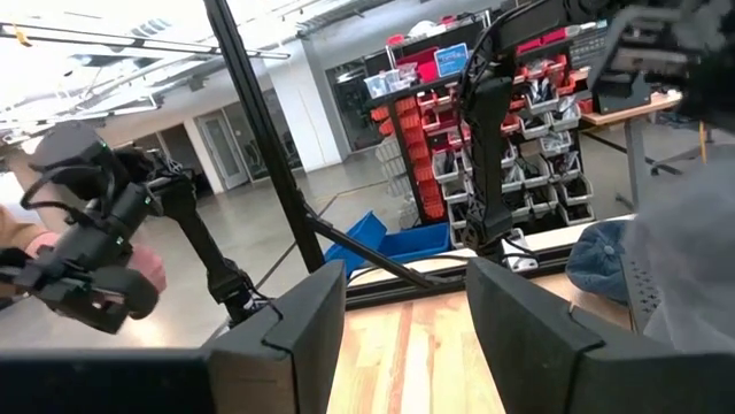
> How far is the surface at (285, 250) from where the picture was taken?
roughly 393.3 centimeters
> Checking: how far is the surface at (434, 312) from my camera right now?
roughly 73.8 centimeters
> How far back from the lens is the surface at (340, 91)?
roughly 580.8 centimeters
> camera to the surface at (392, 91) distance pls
roughly 275.7 centimeters
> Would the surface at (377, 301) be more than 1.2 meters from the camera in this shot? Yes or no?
no
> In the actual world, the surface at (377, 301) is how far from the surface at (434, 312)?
roughly 14.3 centimeters
